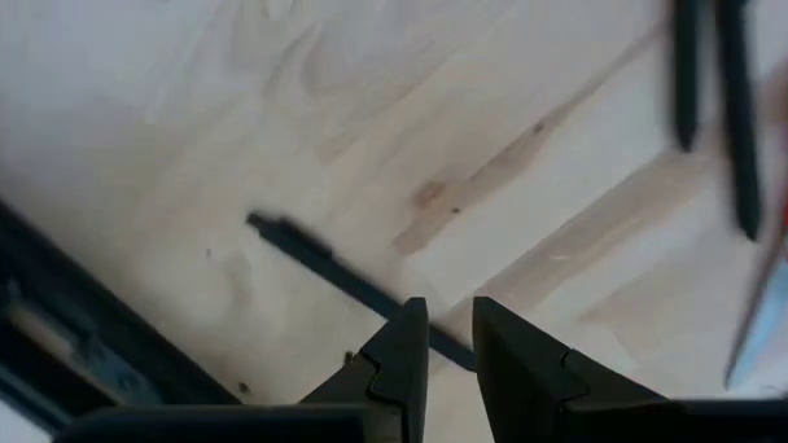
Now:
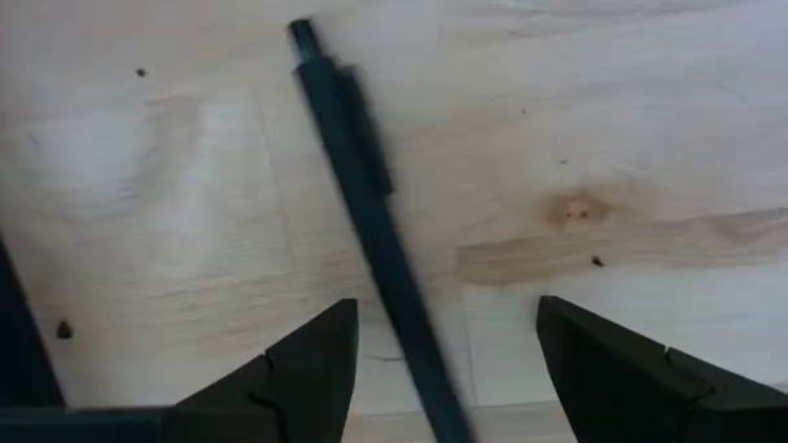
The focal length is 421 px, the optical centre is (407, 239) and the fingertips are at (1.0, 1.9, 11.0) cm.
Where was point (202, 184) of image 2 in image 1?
[262, 285]
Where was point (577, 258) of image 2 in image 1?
[446, 214]
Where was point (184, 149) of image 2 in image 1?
[245, 273]
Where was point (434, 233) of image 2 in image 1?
[373, 245]
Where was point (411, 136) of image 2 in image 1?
[334, 214]
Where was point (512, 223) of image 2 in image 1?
[406, 216]
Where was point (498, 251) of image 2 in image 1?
[410, 232]
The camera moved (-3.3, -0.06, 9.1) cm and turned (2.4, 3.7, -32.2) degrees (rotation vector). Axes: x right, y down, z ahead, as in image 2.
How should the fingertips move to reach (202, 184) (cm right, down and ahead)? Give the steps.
In image 1: (262, 285)
Lens distortion: small, but the point shifts too little to triangulate reliably
Depth by eye ~ 10.3 cm
Right of the camera = (x - centre x) * depth / focal length = (202 - 407) * 10.3 / 421 = -5.0 cm
Down from the camera = (y - centre y) * depth / focal length = (184 - 239) * 10.3 / 421 = -1.3 cm
Offset = (right, down, depth) - fingertips = (-5.0, -1.3, 10.3) - (1.0, 1.9, 11.0) = (-6.0, -3.2, -0.7) cm
Between the fingers? no
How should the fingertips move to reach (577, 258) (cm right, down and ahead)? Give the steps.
In image 1: (446, 214)
Lens distortion: small
With the camera's turn undone = (446, 214) rotated by (-2.4, -3.7, 32.2) degrees = (423, 248)
Shift in x = 423 - 577 = -154 px
Pixels from centre = 423 - 407 = 16 px
Depth = (focal length * move right - pixels from centre * move ahead) / shift = (421 * (-3.3) - 16 * 9.1) / (-154) = (-1389.3 - 145.6) / (-154) = -1534.9 / (-154) = 10.0 cm
Right of the camera = (x - centre x) * depth / focal length = (577 - 407) * 10.0 / 421 = 4.0 cm
Down from the camera = (y - centre y) * depth / focal length = (258 - 239) * 10.0 / 421 = 0.5 cm
Offset = (right, down, depth) - fingertips = (4.0, 0.5, 10.0) - (1.0, 1.9, 11.0) = (3.0, -1.4, -1.0) cm
Between the fingers? maybe
